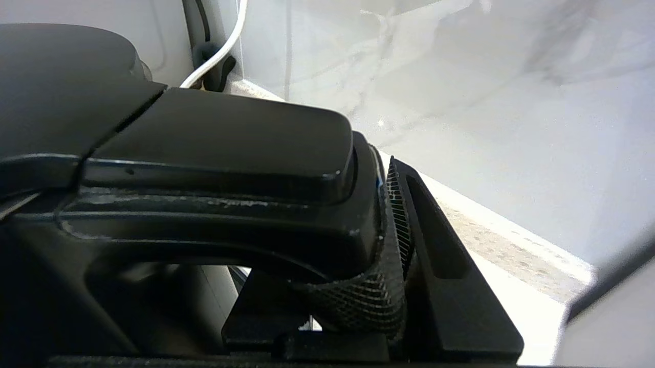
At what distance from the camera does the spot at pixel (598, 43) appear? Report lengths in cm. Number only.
21.9
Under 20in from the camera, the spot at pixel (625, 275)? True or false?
True
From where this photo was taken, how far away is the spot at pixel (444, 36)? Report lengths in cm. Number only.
28.8
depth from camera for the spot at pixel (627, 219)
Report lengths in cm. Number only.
25.7
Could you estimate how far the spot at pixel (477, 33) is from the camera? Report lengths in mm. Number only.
265
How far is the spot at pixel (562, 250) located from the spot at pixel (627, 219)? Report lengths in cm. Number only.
5.7
